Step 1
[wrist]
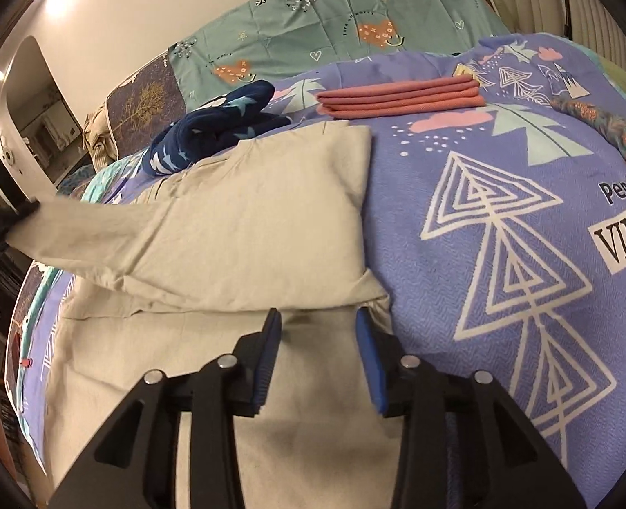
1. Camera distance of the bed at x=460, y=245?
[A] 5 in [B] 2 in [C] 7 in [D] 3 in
A
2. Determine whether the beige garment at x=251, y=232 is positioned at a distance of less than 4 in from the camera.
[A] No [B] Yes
A
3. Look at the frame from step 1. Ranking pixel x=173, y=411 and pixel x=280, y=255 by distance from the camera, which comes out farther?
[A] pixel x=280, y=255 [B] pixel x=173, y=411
A
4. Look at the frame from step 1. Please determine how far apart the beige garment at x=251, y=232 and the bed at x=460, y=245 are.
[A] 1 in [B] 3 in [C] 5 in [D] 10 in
C
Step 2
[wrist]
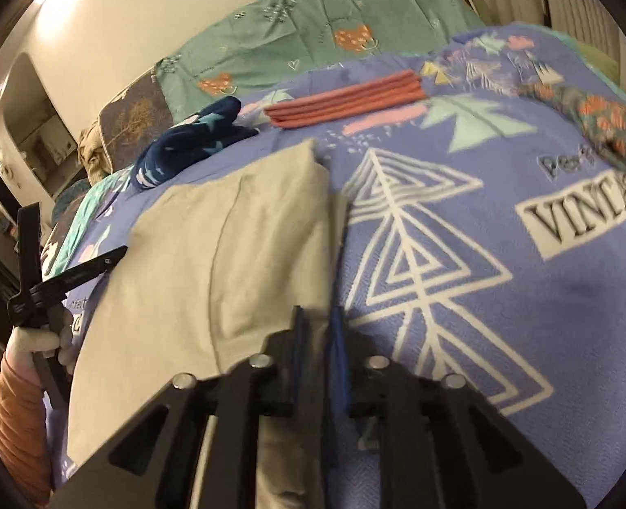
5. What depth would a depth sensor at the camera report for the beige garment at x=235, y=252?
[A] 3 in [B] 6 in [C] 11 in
B
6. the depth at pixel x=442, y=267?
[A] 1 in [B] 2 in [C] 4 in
C
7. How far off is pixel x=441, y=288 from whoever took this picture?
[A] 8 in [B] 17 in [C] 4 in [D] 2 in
C
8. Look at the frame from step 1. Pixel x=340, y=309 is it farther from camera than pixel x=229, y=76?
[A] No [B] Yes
A
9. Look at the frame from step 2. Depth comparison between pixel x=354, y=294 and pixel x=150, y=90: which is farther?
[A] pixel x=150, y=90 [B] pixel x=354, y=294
A
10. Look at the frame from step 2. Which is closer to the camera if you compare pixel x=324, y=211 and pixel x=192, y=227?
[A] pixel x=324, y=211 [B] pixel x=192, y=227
A
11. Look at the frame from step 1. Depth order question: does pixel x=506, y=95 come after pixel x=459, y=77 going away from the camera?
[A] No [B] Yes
B
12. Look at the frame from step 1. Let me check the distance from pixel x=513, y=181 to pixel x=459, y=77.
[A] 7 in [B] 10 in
A
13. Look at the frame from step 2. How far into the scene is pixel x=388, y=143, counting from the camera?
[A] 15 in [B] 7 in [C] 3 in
B
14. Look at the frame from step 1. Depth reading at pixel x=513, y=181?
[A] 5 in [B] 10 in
A
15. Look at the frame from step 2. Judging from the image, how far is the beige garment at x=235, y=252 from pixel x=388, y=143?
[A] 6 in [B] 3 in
A
